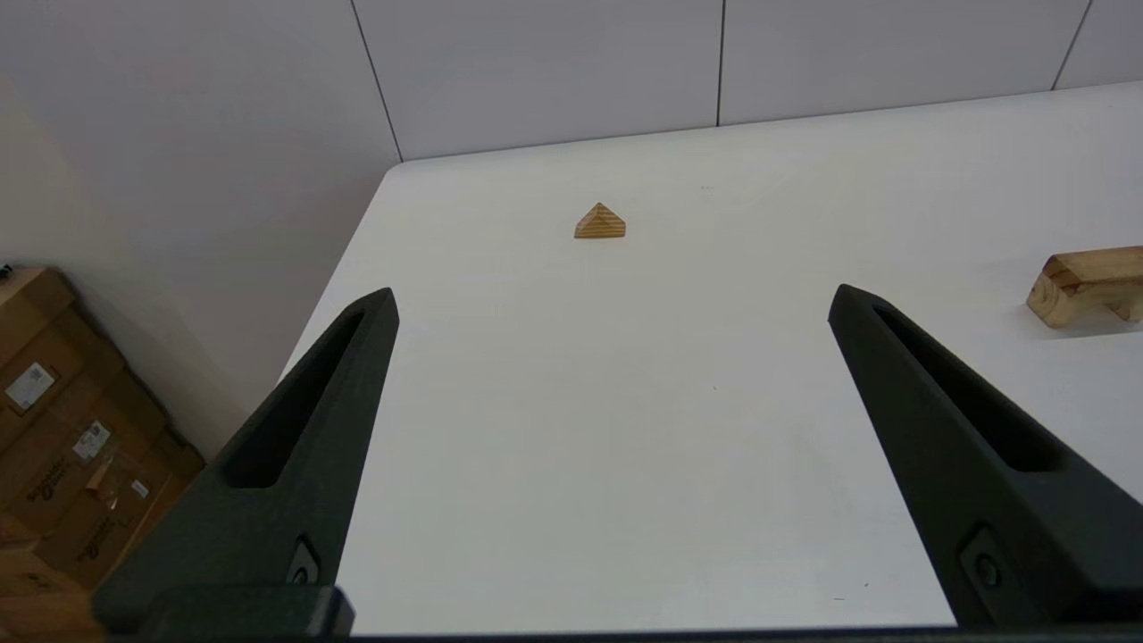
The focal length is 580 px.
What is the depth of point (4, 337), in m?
0.823
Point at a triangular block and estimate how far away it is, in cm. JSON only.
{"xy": [598, 221], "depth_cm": 54.5}
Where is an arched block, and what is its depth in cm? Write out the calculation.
Location: (1085, 281)
Edge pixels: (1083, 251), (1087, 313)
Size in pixels = sqrt((1087 - 1083)^2 + (313 - 251)^2) = 62 px
Physical size ≈ 4.2 cm
Distance from the camera = focal length * physical size / size in pixels = 580 * 4.2 / 62 = 39.3 cm
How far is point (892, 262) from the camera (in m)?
0.473
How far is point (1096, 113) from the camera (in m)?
0.636
